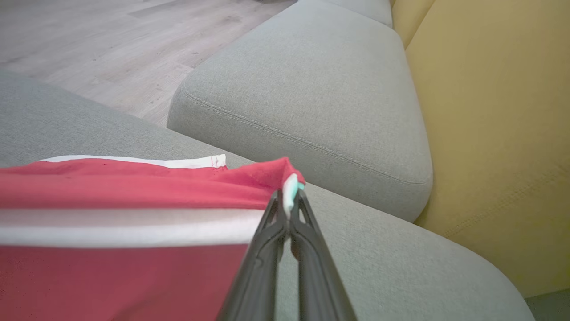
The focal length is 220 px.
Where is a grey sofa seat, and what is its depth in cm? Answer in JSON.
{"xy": [301, 95], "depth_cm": 43.9}
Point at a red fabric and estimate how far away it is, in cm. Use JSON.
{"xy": [87, 284], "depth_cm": 15.6}
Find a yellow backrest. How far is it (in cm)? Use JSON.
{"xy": [487, 50], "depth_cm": 46.4}
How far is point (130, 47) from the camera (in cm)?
104.6
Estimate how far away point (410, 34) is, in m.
1.090
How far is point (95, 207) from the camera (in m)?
0.158
